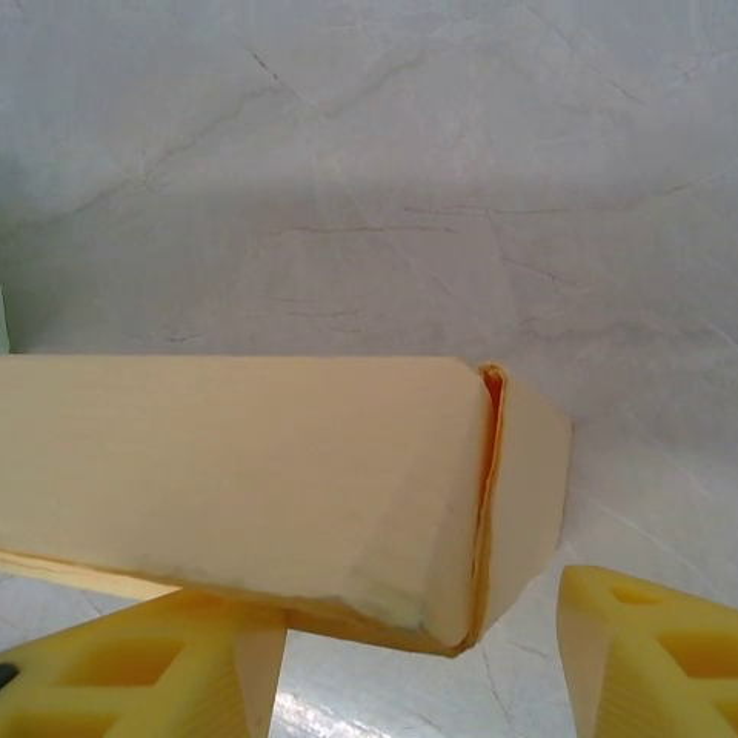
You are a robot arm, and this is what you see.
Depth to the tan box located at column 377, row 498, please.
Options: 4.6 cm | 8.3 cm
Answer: 8.3 cm
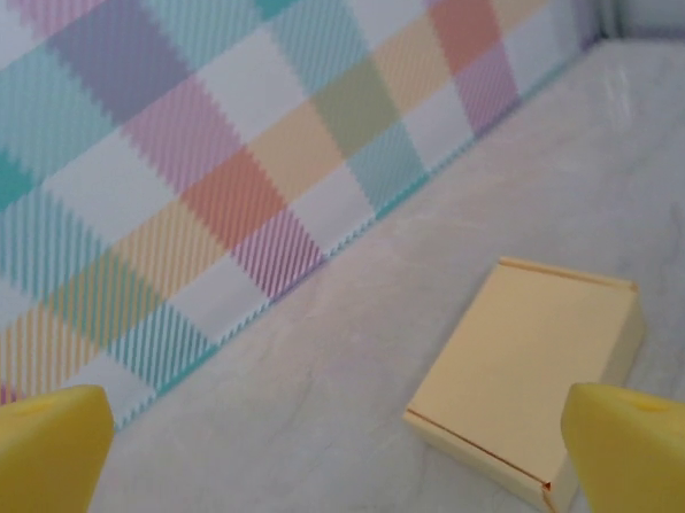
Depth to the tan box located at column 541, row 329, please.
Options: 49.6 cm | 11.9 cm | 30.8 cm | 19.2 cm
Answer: 30.8 cm
